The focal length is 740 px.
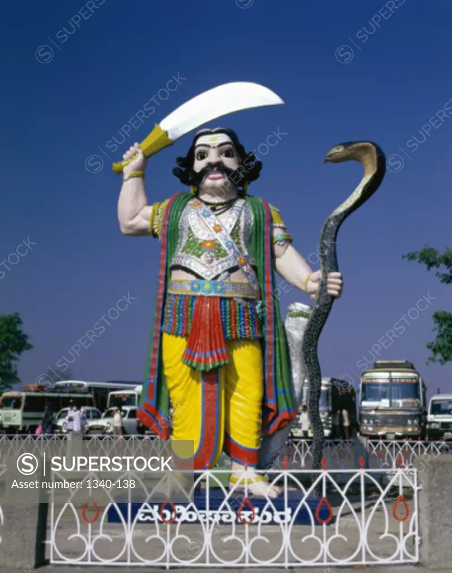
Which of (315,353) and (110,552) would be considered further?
(315,353)

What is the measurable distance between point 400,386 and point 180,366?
13.9m

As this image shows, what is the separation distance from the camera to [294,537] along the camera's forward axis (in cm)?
599

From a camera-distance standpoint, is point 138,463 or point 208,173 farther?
point 138,463

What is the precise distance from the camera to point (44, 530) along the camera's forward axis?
4.99 meters

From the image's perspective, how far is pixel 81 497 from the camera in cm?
853

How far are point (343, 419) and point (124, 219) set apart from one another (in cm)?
1299

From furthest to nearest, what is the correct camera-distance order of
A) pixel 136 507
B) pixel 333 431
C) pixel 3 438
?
1. pixel 333 431
2. pixel 3 438
3. pixel 136 507

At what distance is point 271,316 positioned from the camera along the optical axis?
23.8 feet

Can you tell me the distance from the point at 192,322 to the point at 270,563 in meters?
2.67

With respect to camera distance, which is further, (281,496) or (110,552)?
(281,496)

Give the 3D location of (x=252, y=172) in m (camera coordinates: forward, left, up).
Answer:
(7.63, -0.28, 1.18)

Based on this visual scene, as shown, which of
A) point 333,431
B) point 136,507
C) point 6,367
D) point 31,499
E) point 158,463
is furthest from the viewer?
point 6,367

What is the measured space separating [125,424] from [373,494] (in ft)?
52.5

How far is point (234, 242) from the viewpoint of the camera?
23.5 ft

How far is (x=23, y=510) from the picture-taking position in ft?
15.9

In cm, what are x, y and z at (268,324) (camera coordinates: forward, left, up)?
(721, -42, -37)

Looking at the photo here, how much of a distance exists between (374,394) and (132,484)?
14170 millimetres

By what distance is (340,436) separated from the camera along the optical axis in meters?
21.7

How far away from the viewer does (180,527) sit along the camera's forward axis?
6238mm

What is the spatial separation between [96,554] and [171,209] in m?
3.41

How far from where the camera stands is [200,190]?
7477mm

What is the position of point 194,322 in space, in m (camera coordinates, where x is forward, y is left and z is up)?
(6.92, 0.29, -0.34)
